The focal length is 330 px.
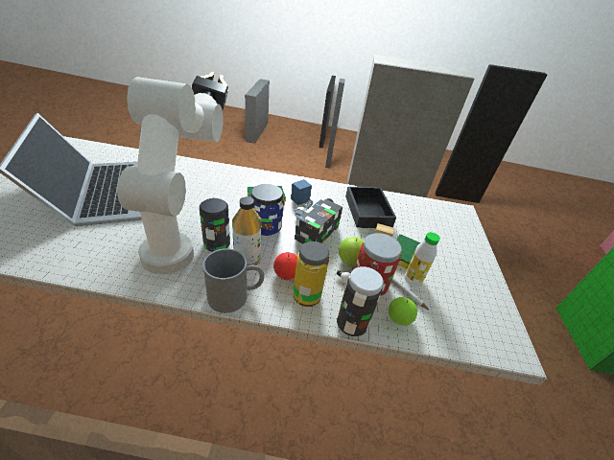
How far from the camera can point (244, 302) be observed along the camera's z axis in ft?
2.329

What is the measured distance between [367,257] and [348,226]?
26.2 cm

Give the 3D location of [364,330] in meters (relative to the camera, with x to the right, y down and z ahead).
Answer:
(0.115, 0.201, 0.670)

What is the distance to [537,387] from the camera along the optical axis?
4.893 ft

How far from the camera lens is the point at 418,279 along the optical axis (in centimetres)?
79.2

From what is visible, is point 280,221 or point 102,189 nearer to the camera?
point 280,221

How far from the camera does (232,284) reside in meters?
0.642

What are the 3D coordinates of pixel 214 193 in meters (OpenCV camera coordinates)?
(-0.283, -0.113, 1.017)

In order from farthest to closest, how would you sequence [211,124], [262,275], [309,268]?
1. [211,124]
2. [262,275]
3. [309,268]

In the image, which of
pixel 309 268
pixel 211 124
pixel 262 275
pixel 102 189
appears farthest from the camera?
pixel 102 189

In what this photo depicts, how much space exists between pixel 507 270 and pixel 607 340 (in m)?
0.621

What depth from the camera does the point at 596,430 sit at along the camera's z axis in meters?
1.372

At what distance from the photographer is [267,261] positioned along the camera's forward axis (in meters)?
0.820

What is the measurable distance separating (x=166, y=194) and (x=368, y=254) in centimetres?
42.1

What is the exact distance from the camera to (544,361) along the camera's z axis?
1598 millimetres

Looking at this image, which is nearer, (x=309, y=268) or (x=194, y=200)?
(x=309, y=268)

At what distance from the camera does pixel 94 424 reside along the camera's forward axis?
0.293m

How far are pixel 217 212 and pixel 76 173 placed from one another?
0.502m

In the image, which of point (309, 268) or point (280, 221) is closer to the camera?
point (309, 268)

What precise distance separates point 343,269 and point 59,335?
1.361 metres

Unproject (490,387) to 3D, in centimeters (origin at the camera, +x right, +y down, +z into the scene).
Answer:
(80.9, 69.5, 146.8)

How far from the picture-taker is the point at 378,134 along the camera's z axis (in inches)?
73.60

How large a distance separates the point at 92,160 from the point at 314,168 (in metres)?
1.904
